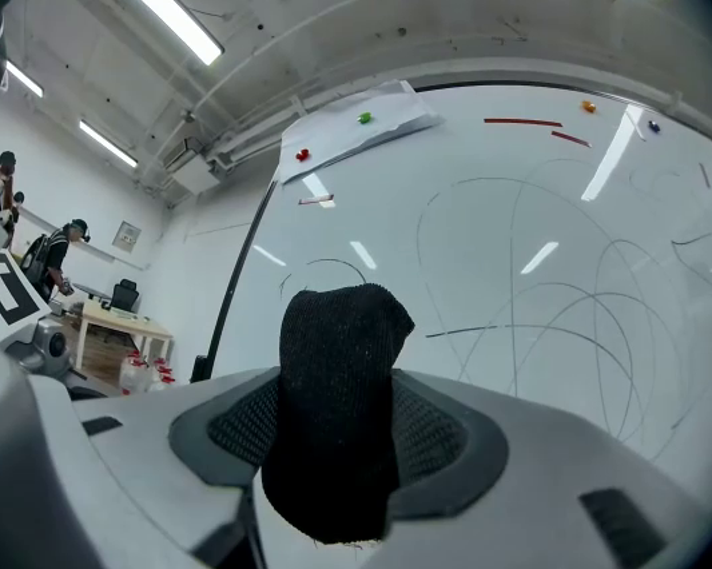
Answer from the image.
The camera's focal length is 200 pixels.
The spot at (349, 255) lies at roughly 0.23 m from the camera.
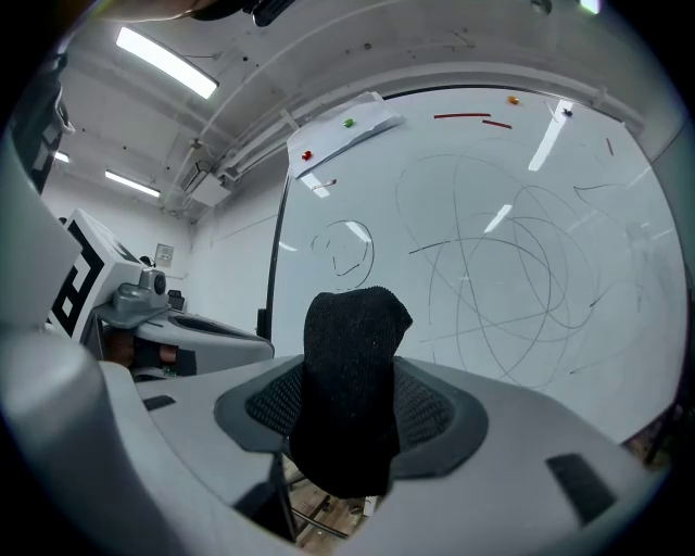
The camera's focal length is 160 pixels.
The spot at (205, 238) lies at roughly 2.78 m from the camera.
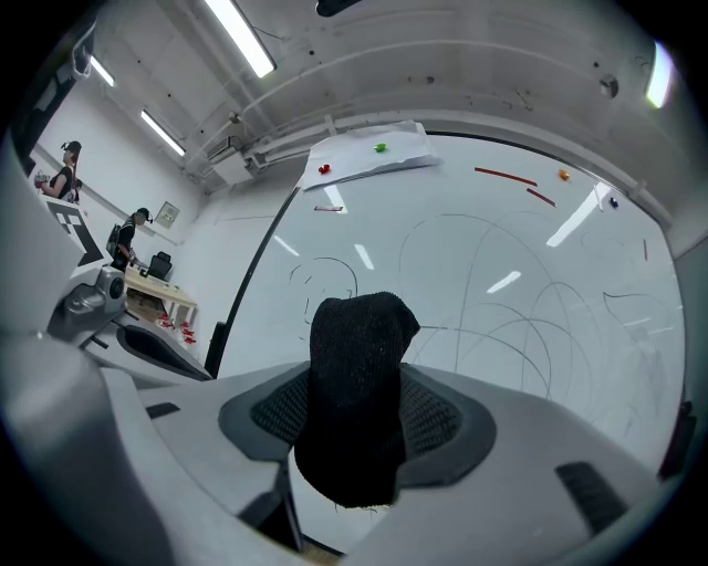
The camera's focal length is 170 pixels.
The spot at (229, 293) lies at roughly 1.57 m from the camera.
